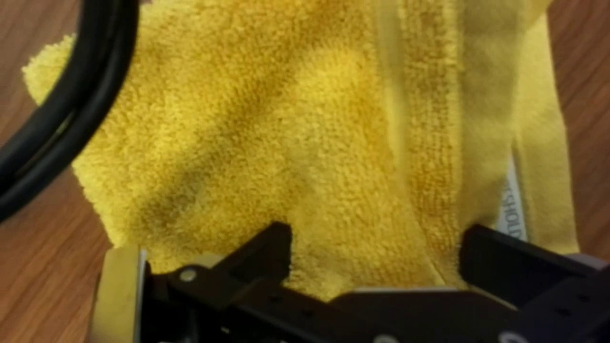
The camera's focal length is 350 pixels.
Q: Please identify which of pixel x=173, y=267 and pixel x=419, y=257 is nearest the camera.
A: It's pixel x=173, y=267.
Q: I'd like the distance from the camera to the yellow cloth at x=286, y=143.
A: Around 13.9 centimetres.
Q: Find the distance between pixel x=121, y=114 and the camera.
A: I'd say 13.6 centimetres.
